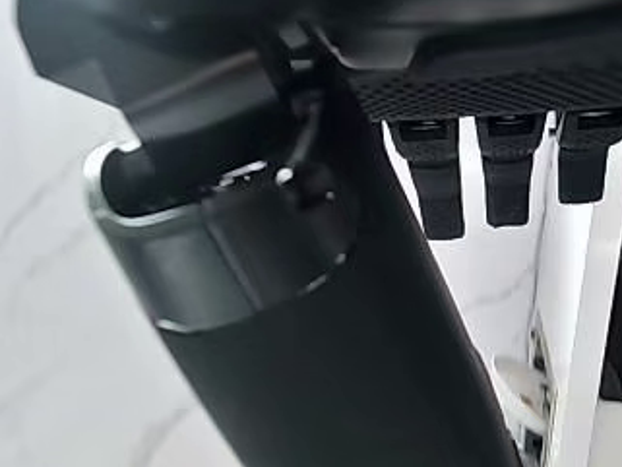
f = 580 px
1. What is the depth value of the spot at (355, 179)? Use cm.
around 6.5 centimeters
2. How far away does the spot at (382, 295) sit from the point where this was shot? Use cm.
around 6.6 centimeters
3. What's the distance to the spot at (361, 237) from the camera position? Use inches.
around 2.6 inches
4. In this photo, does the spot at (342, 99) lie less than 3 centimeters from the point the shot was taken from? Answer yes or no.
no
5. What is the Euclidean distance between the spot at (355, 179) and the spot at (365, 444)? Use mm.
around 32 millimeters
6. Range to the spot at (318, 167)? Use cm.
around 6.2 centimeters
